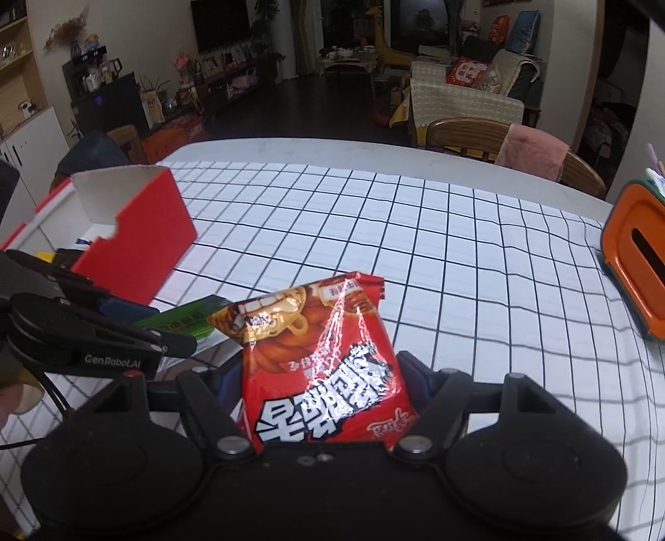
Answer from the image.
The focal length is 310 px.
Prompt: How far is the green foil packet at pixel (187, 318) away from the red box at pixel (137, 240) in centimeters? Digits only.
Response: 13.0

Prompt: How far off is the green foil packet at pixel (187, 318) from whoever took this picture in centimeters? Digits only.
Response: 23.2

Prompt: Is the red box at pixel (137, 240) nearer to the camera than the red snack bag at pixel (320, 357), or the other way round?
Response: red snack bag

Prompt: What's the distance from my viewpoint to the spot at pixel (230, 347) in centimeters? Digits only.
Response: 26.9

Prompt: Tell me how far into the scene the spot at pixel (293, 42) sits, measured from the camera. In centimeters, please. Digits only.
Response: 360.5

Prompt: From the viewpoint of this shot, is the spot at pixel (366, 403) under 20 cm away? Answer yes or no.
Response: yes

Prompt: Work out whether the spot at pixel (454, 236) or the spot at pixel (313, 78) is the more distant one.
Response: spot at pixel (313, 78)

Prompt: What's the range from the camera to the spot at pixel (470, 73) in centimeters? Digits only.
Response: 173.7

